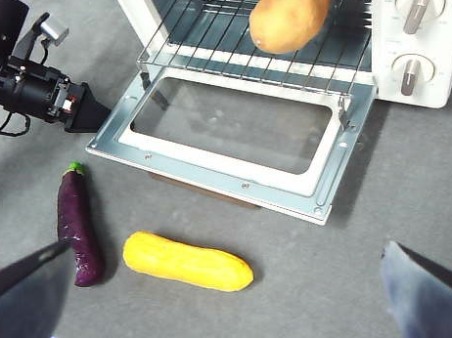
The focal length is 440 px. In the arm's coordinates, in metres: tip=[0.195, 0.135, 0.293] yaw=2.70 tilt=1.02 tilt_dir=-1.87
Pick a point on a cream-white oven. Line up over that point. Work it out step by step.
Cream-white oven: pixel (442, 49)
Going straight down, the gripper lands: below the image
Offset right in the image: about 0.150 m
Offset up in the image: about 0.245 m
Image right, in the arm's axes = (cos(yaw), sin(yaw)) = (cos(2.70), sin(2.70)) = (-0.904, 0.427)
Image up, in the arm's axes = (-sin(yaw), cos(yaw)) = (-0.427, -0.904)
Move = offset right * image right + offset up * image up = 0.150 * (-0.904, 0.427) + 0.245 * (-0.427, -0.904) = (-0.240, -0.157) m
Target = tip + move = (0.195, 0.135) + (-0.240, -0.157) = (-0.045, -0.022) m
Length of the move = sqrt((-0.240)^2 + (-0.157)^2) = 0.287 m
Lined up before moving (within 0.02 m)? 0.287 >= 0.02, so no
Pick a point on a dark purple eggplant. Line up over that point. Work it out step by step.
Dark purple eggplant: pixel (77, 223)
Going straight down, the gripper lands: below the image
Offset right in the image: about -0.218 m
Offset up in the image: about 0.167 m
Image right, in the arm's axes = (cos(yaw), sin(yaw)) = (cos(2.70), sin(2.70)) = (-0.904, 0.427)
Image up, in the arm's axes = (-sin(yaw), cos(yaw)) = (-0.427, -0.904)
Move = offset right * image right + offset up * image up = -0.218 * (-0.904, 0.427) + 0.167 * (-0.427, -0.904) = (0.126, -0.244) m
Target = tip + move = (0.195, 0.135) + (0.126, -0.244) = (0.321, -0.109) m
Length of the move = sqrt(0.126^2 + (-0.244)^2) = 0.275 m
Lined up before moving (within 0.02 m)? 0.275 >= 0.02, so no
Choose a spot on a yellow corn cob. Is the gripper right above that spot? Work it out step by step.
Yellow corn cob: pixel (188, 263)
Going straight down, the gripper lands: below the image
Offset right in the image: about -0.093 m
Offset up in the image: about 0.110 m
Image right, in the arm's axes = (cos(yaw), sin(yaw)) = (cos(2.70), sin(2.70)) = (-0.904, 0.427)
Image up, in the arm's axes = (-sin(yaw), cos(yaw)) = (-0.427, -0.904)
Move = offset right * image right + offset up * image up = -0.093 * (-0.904, 0.427) + 0.110 * (-0.427, -0.904) = (0.037, -0.139) m
Target = tip + move = (0.195, 0.135) + (0.037, -0.139) = (0.232, -0.004) m
Length of the move = sqrt(0.037^2 + (-0.139)^2) = 0.144 m
Lined up (within 0.02 m)? 0.144 >= 0.02, so no
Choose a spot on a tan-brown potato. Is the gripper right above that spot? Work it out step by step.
Tan-brown potato: pixel (291, 12)
Going straight down, the gripper lands: below the image
Offset right in the image: about 0.028 m
Offset up in the image: about 0.297 m
Image right, in the arm's axes = (cos(yaw), sin(yaw)) = (cos(2.70), sin(2.70)) = (-0.904, 0.427)
Image up, in the arm's axes = (-sin(yaw), cos(yaw)) = (-0.427, -0.904)
Move = offset right * image right + offset up * image up = 0.028 * (-0.904, 0.427) + 0.297 * (-0.427, -0.904) = (-0.152, -0.257) m
Target = tip + move = (0.195, 0.135) + (-0.152, -0.257) = (0.043, -0.122) m
Length of the move = sqrt((-0.152)^2 + (-0.257)^2) = 0.299 m
Lined up (within 0.02 m)? 0.299 >= 0.02, so no
